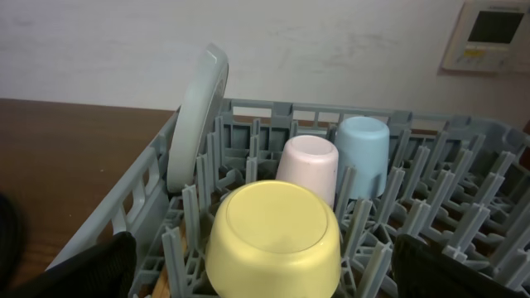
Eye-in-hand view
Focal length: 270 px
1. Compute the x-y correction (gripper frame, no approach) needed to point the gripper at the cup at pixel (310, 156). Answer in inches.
You'd move 1.8 in to the right and 1.9 in down.
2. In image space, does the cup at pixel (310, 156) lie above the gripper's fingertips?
Yes.
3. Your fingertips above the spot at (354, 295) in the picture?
Yes.
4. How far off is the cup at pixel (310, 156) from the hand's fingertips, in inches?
Around 7.2 in, I'd say.
